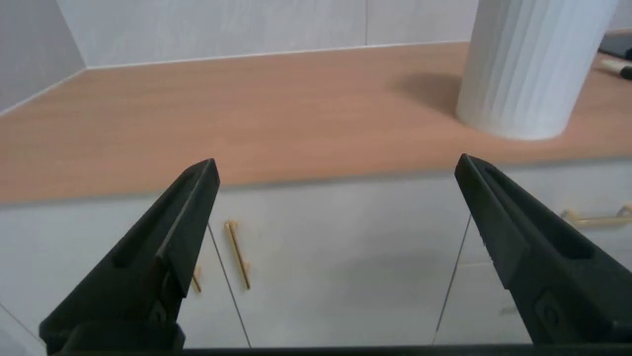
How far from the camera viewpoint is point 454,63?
2.456ft

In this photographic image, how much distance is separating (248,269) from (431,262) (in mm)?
315

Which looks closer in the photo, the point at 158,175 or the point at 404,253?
the point at 158,175

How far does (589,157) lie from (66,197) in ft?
2.29

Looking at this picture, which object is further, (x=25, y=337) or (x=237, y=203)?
(x=25, y=337)

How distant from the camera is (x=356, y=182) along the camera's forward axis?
1.430 feet

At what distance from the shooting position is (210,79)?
0.74 meters

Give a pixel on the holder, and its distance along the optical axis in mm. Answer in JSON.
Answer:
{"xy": [529, 68], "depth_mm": 394}

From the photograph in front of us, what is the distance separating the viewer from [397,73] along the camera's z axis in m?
0.71

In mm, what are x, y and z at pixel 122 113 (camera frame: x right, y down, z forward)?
(-358, -129, 596)

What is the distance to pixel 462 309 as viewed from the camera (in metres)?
0.67

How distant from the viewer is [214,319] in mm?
620

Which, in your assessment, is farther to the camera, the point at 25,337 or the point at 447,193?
the point at 25,337

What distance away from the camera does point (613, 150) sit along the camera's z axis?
0.44 meters

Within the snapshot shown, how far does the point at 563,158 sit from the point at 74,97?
0.91 m

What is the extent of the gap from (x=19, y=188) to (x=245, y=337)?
0.48 meters

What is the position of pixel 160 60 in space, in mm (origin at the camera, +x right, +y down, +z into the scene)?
(-427, -335, 884)

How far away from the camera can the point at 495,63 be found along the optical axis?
0.42 metres
